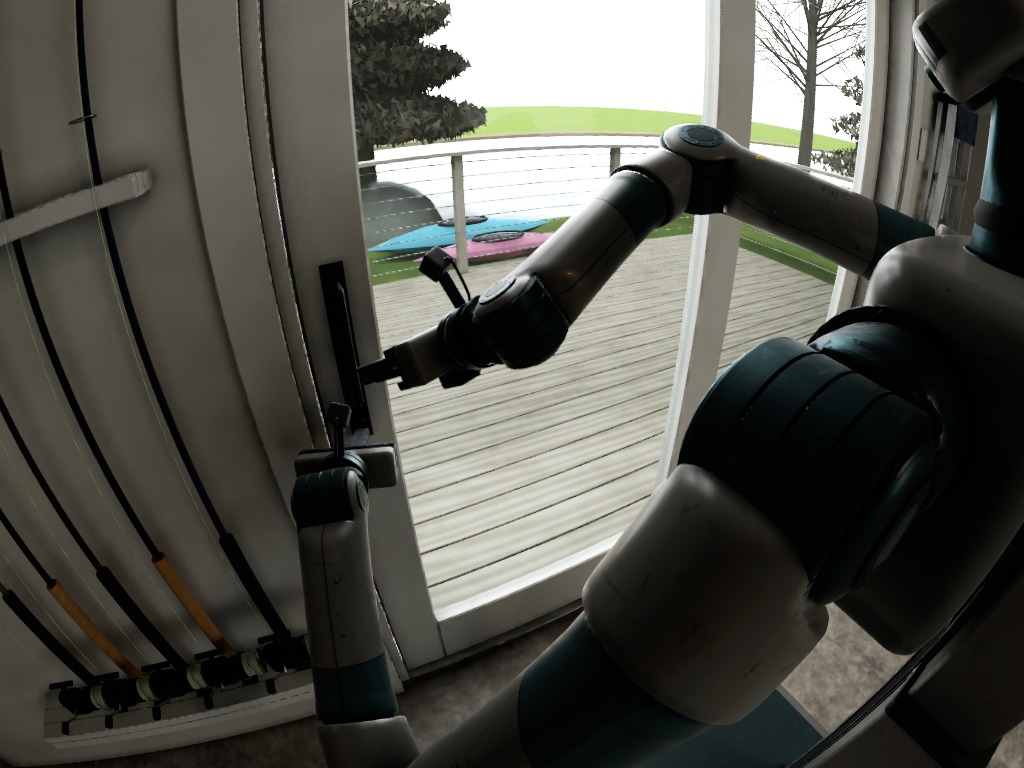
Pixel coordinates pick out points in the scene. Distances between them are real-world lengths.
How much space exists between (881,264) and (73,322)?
838 millimetres

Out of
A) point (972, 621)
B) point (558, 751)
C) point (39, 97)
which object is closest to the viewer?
point (558, 751)

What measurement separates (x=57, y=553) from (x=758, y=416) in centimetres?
100.6

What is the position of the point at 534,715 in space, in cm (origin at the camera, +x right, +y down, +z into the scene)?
(1.2, 17.6, 23.2)

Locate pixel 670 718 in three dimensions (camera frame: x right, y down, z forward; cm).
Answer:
(7.4, 15.6, 19.5)

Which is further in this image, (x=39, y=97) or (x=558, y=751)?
(x=39, y=97)

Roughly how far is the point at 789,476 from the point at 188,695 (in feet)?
3.757

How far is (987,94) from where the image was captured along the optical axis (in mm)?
220

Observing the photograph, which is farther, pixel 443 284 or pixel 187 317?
pixel 187 317

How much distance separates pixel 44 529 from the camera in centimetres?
56.7

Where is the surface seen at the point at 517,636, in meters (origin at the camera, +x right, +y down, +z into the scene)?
(0.016, 0.712, 1.320)

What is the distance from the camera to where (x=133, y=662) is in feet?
2.487

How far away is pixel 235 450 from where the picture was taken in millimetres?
695

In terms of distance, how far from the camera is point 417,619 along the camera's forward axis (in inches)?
44.08

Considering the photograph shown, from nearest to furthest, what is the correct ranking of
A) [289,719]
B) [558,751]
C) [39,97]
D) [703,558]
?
1. [703,558]
2. [558,751]
3. [39,97]
4. [289,719]

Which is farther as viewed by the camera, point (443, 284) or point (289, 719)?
point (289, 719)

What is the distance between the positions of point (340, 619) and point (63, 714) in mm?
1000

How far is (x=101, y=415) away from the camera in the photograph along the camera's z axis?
1.847 ft

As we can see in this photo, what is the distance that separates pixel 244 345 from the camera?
0.618m

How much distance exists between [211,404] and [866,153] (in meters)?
1.843

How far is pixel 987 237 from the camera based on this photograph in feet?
0.782

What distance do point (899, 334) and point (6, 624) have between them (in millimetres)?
1359

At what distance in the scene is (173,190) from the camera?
498 mm
